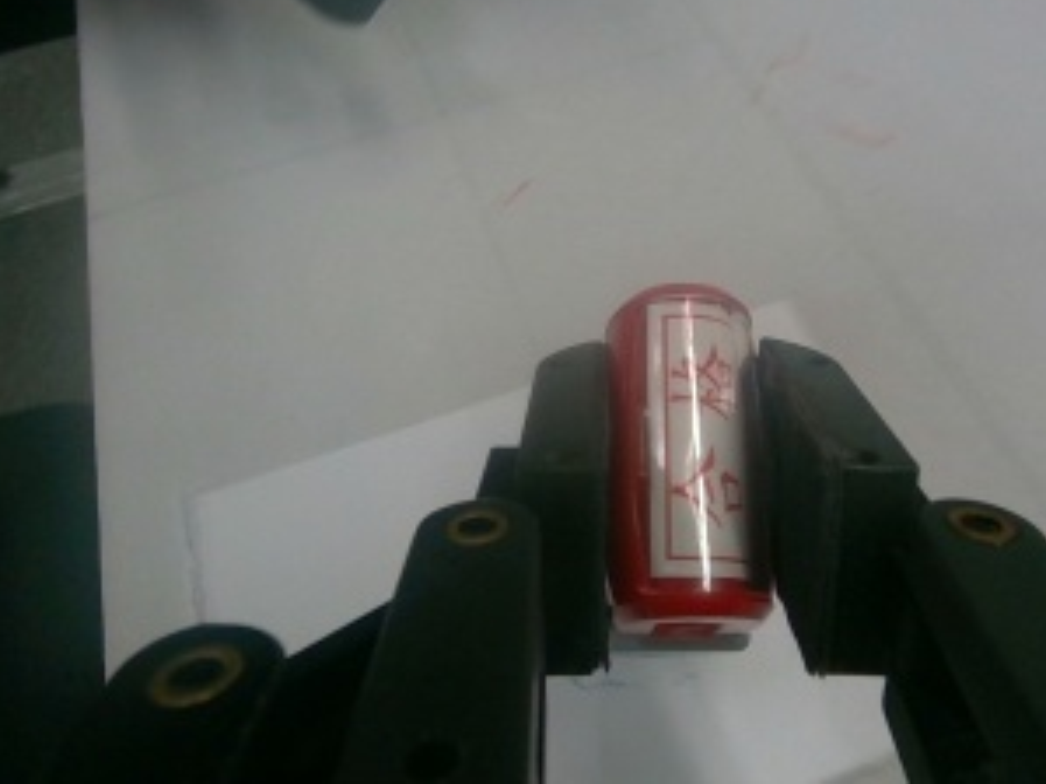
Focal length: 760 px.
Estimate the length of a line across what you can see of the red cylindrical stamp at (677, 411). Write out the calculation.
Real size ≈ 4.6 cm
Opposite edges: (668, 285), (694, 637)
Size in the image = √((694 - 668)² + (637 - 285)²) = 353 px
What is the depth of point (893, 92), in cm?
23.1
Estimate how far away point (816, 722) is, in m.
0.144
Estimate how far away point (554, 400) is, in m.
0.090
